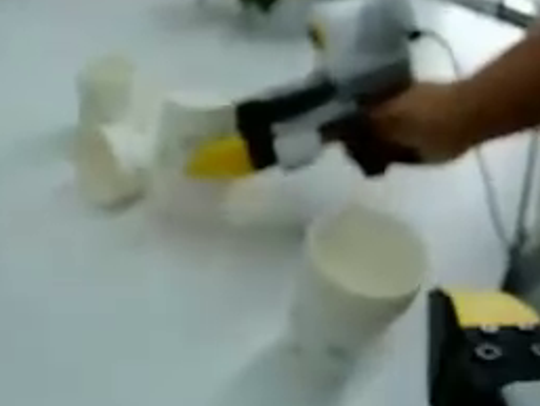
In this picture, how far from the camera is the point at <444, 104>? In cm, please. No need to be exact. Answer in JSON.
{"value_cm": 34}
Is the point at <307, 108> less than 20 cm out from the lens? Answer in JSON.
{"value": false}
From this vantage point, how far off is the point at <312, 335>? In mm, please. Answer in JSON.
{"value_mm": 262}
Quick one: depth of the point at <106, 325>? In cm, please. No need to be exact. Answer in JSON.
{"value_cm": 28}
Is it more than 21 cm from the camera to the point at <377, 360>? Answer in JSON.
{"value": true}
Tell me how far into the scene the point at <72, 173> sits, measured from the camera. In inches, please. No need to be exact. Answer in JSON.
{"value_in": 16}
